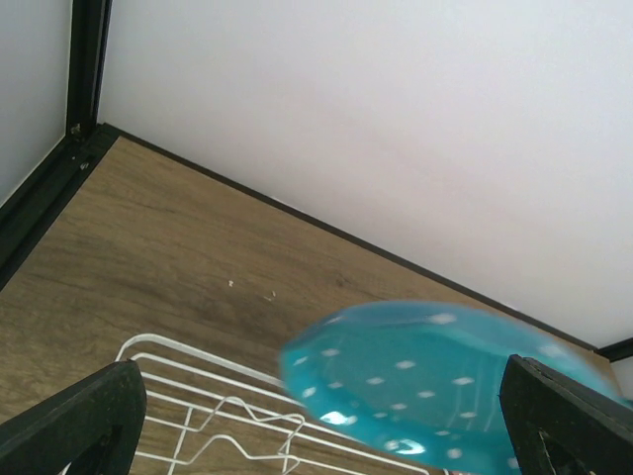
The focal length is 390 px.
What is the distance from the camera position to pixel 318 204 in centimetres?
65.2

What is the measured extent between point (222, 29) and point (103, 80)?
0.191 m

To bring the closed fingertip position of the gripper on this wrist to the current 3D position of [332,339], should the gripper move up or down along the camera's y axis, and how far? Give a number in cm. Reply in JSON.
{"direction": "down", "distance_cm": 2.1}

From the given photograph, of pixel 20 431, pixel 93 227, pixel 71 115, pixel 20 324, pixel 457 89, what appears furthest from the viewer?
pixel 71 115

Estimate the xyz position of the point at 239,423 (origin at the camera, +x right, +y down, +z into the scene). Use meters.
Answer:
(-0.087, 0.197, 0.417)

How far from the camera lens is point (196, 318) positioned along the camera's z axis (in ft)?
1.505

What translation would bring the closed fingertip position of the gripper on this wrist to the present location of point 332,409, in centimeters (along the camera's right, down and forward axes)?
(0.8, 8.9, 18.8)

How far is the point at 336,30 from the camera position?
44.7 cm

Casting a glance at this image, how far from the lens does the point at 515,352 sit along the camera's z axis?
0.175m

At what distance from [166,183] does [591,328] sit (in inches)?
37.04

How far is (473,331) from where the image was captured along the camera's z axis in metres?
0.178

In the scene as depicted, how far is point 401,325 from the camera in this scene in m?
0.185

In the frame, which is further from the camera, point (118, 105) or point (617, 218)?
point (617, 218)

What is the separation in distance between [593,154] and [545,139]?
7.9cm

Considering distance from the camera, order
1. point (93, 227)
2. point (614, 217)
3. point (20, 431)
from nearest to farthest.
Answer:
1. point (20, 431)
2. point (93, 227)
3. point (614, 217)

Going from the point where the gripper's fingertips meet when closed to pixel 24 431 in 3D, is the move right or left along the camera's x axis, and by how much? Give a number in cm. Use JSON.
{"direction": "left", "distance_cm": 4.7}

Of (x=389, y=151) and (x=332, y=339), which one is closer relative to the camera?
(x=332, y=339)

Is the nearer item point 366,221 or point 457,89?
point 457,89

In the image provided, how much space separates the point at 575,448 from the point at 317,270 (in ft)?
1.740

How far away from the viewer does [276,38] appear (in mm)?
459

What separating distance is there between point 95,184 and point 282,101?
26.3cm

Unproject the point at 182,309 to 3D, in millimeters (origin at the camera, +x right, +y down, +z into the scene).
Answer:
(-163, 80, 456)

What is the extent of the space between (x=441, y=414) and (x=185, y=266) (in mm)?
349

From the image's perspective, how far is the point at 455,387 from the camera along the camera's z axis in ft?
0.799

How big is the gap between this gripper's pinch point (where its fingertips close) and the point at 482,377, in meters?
0.170

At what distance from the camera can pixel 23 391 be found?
341mm

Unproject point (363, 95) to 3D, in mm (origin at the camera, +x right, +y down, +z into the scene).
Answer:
(56, -190, 505)
